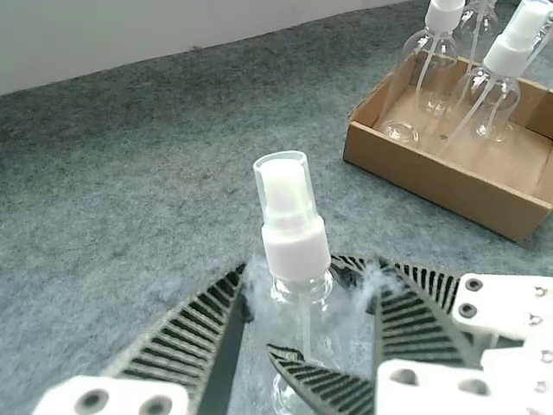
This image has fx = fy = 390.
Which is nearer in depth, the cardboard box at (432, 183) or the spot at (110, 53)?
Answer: The cardboard box at (432, 183)
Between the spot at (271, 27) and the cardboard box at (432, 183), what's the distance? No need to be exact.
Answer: 288 mm
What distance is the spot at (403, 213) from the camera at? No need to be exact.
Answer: 304 mm
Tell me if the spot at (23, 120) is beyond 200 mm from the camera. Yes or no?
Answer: Yes
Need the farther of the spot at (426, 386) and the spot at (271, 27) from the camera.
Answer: The spot at (271, 27)
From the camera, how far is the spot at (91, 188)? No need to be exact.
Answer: 310 mm
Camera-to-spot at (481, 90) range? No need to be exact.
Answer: 261 mm
